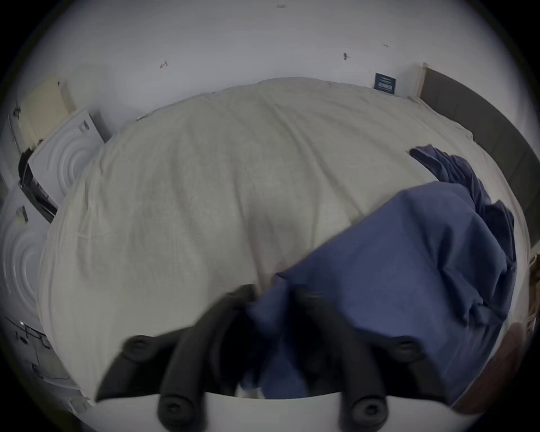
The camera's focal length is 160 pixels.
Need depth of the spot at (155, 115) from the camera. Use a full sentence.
The spot at (155, 115) lies at roughly 516 mm from the camera.
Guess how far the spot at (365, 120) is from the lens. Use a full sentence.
From where the picture was taken, the spot at (365, 120) is about 272 mm away.
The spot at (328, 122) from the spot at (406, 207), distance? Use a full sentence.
In the real scene, the spot at (328, 122) and the spot at (406, 207) are separated by 201 mm, point to point.
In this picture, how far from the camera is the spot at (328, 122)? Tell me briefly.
The spot at (328, 122) is at a depth of 254 mm.
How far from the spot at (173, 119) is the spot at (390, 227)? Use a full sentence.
The spot at (390, 227) and the spot at (173, 119) sit about 584 mm from each other.
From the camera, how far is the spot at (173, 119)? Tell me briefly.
The spot at (173, 119) sits 378 mm from the camera.
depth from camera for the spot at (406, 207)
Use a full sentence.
Seen from the camera, the spot at (406, 207) lies at a depth of 161 mm.
